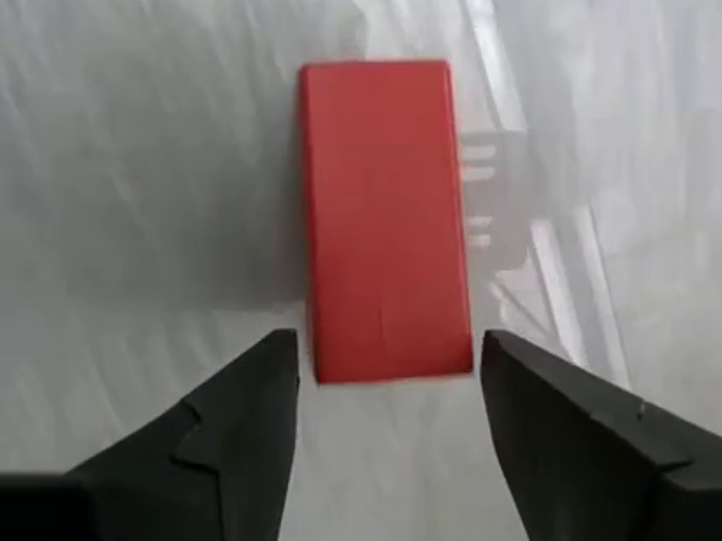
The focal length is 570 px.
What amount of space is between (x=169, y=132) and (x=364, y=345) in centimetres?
5.5

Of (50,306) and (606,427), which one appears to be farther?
(50,306)

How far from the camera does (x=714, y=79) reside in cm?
12.1

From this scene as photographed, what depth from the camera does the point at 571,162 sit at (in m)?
0.122

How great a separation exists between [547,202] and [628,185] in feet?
0.060

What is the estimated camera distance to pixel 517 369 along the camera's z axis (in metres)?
0.090

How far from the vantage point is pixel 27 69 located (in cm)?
10.0

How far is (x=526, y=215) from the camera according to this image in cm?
12.5

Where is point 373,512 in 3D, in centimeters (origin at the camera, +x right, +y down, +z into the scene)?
(0.3, 6.1, 14.6)

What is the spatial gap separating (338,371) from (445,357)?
0.74 inches

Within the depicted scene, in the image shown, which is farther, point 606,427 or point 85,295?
point 85,295

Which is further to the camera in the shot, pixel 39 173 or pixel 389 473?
pixel 389 473

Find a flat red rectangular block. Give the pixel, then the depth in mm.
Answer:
(382,216), 98 mm

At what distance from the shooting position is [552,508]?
0.081 m

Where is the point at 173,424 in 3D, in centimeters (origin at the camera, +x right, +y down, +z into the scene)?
(-2.3, 1.9, 6.8)

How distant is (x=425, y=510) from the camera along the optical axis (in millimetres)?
148

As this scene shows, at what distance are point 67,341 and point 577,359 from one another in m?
0.116

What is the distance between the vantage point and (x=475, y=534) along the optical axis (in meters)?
0.153
